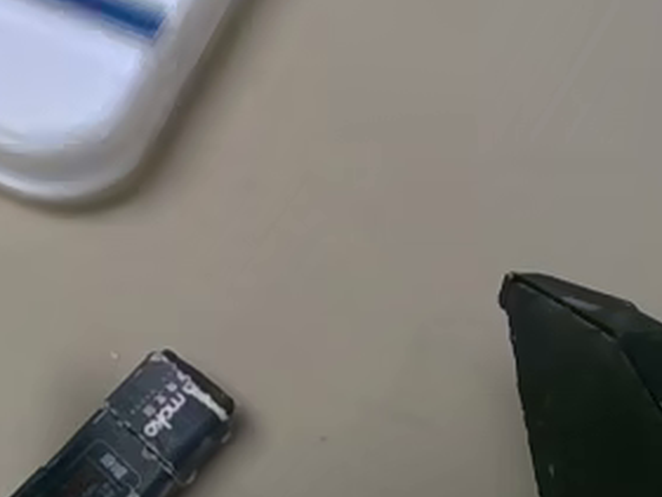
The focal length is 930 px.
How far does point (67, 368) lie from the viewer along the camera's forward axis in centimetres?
15.7

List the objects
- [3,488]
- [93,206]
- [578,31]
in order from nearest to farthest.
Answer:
[3,488] < [93,206] < [578,31]

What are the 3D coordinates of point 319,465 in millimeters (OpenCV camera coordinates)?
(-2, 36, 157)

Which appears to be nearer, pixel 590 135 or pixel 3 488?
pixel 3 488

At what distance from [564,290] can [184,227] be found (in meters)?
0.076

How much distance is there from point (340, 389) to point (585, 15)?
0.095 metres

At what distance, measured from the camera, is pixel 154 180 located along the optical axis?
174 millimetres

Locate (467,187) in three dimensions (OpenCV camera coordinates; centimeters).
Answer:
(2.5, -1.1, 18.2)

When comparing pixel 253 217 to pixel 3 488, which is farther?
pixel 253 217

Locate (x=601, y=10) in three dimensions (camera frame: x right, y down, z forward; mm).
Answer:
(54, -49, 203)

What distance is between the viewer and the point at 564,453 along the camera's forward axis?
0.111 m

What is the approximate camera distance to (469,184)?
0.597 feet

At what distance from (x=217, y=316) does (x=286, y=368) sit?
15 mm

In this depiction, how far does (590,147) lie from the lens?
7.42 inches

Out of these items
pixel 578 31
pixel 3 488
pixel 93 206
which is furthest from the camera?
pixel 578 31

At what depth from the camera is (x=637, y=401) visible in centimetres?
9.7

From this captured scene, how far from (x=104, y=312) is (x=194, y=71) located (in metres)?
0.054

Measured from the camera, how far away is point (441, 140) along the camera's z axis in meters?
0.185

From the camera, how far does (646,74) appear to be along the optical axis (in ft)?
0.647

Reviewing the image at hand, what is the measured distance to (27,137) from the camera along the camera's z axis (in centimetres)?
17.0

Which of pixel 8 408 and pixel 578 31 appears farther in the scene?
pixel 578 31

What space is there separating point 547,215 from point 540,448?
7.4 centimetres

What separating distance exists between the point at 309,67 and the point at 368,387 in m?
0.066
